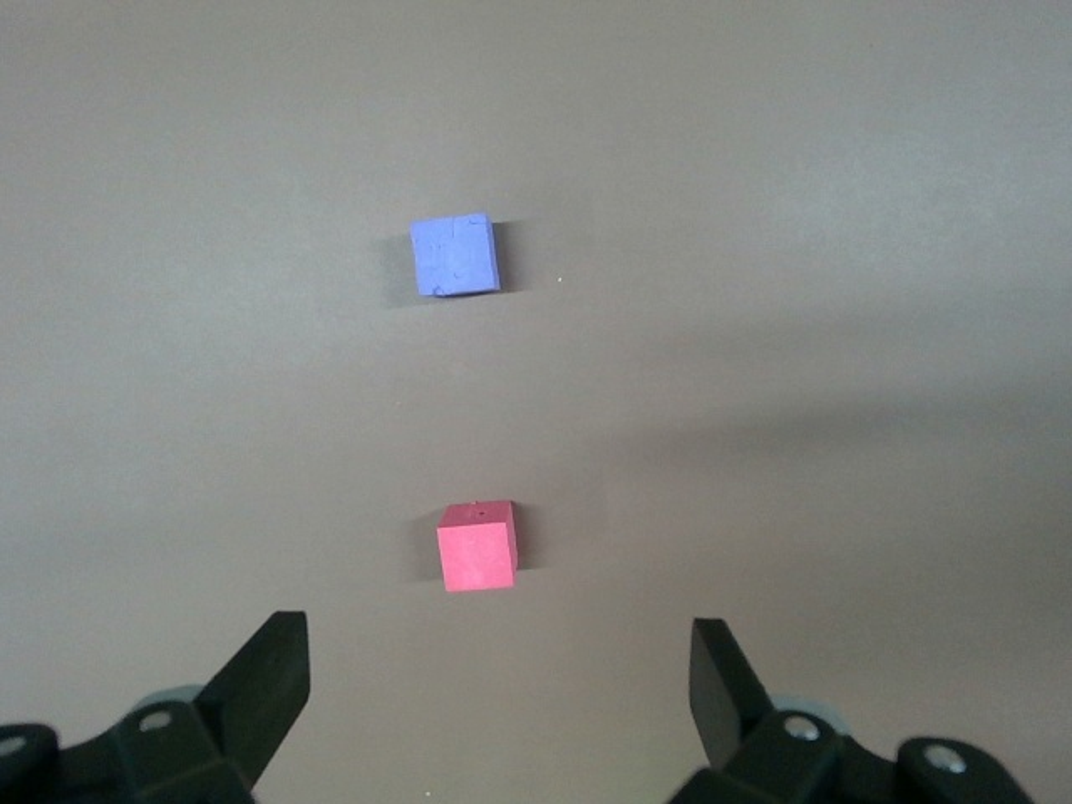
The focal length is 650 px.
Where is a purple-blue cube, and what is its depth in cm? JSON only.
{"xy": [456, 255], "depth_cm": 51.3}
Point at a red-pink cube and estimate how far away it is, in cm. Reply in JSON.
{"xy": [478, 546], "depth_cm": 55.4}
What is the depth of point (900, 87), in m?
0.540
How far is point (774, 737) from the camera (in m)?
0.102
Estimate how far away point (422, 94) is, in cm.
54.7
